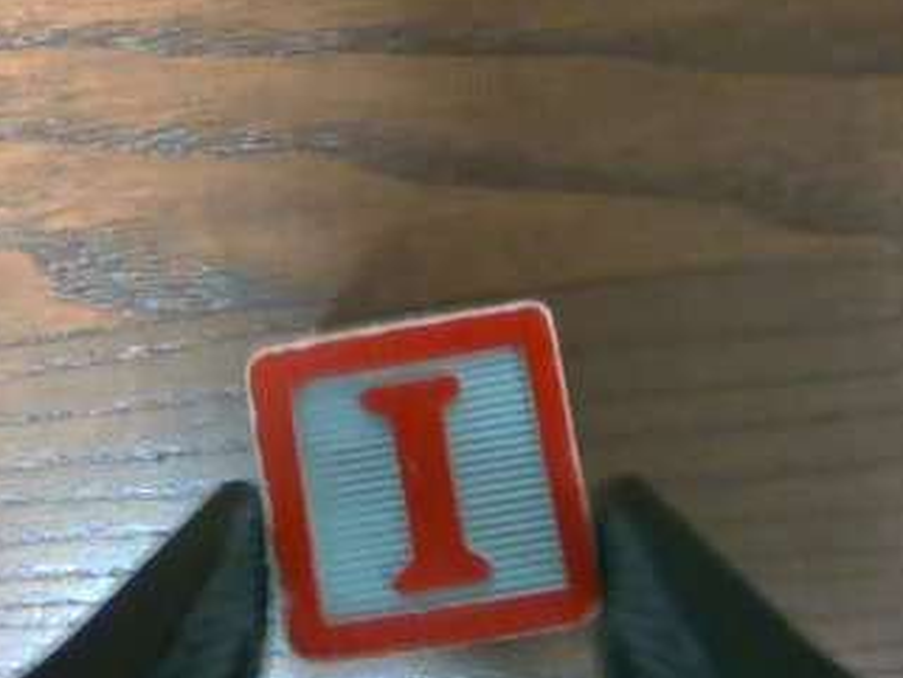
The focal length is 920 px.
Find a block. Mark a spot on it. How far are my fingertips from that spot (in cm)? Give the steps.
Where the fingertips would meet: pixel (417, 551), depth ≈ 9.5 cm
Block: pixel (412, 414), depth ≈ 8.7 cm
Ahead = object depth − fingertip depth = 8.7 − 9.5 = -0.8 cm
Right of the fingertips ≈ 0.0 cm
Down from the fingertips ≈ -1.6 cm
Total distance = √(ahead² + right² + down²) = √((-0.8)² + 0.0² + (-1.6)²) = 1.8 cm
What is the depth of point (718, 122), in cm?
11.7
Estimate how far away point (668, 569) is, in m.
0.075
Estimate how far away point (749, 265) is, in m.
0.114
